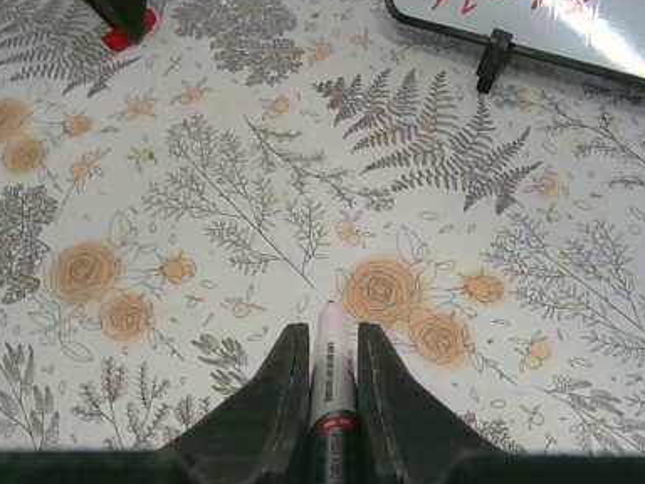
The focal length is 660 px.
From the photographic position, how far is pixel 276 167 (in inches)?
16.30

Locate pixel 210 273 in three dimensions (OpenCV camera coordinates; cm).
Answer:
(-6.3, 1.8, 37.8)

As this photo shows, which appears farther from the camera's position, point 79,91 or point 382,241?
point 79,91

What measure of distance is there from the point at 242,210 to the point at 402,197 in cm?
9.6

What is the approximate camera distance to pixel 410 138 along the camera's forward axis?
0.42 meters

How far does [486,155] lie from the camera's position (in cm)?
40.6

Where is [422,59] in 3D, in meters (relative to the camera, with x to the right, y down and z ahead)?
(0.069, -0.125, 0.455)

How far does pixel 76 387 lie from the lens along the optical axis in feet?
1.14

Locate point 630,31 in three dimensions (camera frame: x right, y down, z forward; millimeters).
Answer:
(188, -128, 396)

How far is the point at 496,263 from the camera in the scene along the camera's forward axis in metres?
0.37

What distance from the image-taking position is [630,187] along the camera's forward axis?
38.6 cm

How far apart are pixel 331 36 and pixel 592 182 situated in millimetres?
208

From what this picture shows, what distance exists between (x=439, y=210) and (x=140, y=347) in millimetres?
185

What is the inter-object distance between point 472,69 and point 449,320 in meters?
0.19

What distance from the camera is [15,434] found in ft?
1.10

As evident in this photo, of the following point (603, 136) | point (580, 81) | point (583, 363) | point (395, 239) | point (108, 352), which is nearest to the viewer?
point (583, 363)

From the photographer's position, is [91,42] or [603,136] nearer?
[603,136]

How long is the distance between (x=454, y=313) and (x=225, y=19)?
28.4cm

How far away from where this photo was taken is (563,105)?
0.42m

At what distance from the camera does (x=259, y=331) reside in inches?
14.00

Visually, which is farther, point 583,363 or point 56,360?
point 56,360

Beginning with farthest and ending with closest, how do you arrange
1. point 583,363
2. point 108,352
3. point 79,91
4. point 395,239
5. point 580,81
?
point 79,91 > point 580,81 > point 395,239 > point 108,352 > point 583,363

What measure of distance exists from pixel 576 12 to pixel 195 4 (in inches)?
10.80
